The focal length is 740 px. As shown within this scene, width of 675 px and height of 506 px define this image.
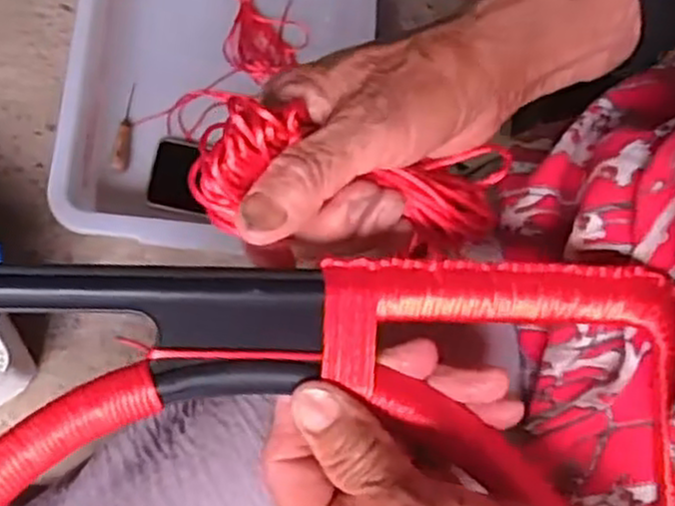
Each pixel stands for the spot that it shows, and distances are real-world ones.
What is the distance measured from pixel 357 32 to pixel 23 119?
391 millimetres

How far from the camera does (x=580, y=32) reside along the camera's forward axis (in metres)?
0.308

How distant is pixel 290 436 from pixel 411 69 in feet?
0.457

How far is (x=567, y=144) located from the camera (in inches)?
13.97

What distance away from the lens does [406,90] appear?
10.82 inches

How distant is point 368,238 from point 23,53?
2.141 feet

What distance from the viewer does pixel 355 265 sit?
0.272 m

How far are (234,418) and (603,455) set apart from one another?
14.4 centimetres

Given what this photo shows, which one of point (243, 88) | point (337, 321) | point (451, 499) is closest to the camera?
point (451, 499)

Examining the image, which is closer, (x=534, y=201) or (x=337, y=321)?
(x=337, y=321)

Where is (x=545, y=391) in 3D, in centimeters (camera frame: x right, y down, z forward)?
(7.8, 5.4, 30.8)

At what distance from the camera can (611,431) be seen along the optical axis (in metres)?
0.311

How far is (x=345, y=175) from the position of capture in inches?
10.77

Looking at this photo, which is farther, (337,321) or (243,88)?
(243,88)

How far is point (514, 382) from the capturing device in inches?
12.81

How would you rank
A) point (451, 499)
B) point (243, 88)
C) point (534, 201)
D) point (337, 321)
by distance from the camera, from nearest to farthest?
point (451, 499) < point (337, 321) < point (534, 201) < point (243, 88)

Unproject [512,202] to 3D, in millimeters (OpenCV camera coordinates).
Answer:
(74, -23, 345)

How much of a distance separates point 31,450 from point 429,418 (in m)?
0.139

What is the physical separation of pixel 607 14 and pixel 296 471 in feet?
0.691

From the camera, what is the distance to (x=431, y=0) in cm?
91.3

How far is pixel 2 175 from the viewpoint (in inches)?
29.65

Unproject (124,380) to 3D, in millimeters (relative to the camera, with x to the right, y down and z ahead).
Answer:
(-73, 44, 246)
